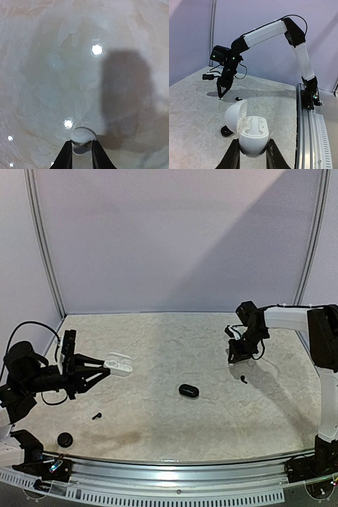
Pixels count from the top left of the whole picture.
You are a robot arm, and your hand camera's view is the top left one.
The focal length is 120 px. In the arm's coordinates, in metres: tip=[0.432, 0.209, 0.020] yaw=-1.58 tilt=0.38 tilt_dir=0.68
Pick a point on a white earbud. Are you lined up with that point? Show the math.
White earbud: pixel (82, 135)
Spot straight below the gripper: (83, 142)
Gap right in the image ≈ -0.001 m
Gap up in the image ≈ 0.006 m
Image right, in the arm's axes = (cos(yaw), sin(yaw)) = (cos(-1.58), sin(-1.58)) = (-0.009, -1.000)
Image up, in the arm's axes = (-sin(yaw), cos(yaw)) = (1.000, -0.009)
Move = gap right × image right + gap up × image up = -0.001 × (-0.009, -1.000) + 0.006 × (1.000, -0.009) = (0.006, 0.001) m
New position = tip + move = (0.432, 0.209) + (0.006, 0.001) = (0.438, 0.210) m
Length of the move = √(0.006² + 0.001²) = 0.006 m
Lined up (within 0.02 m)? 0.006 < 0.02, so yes
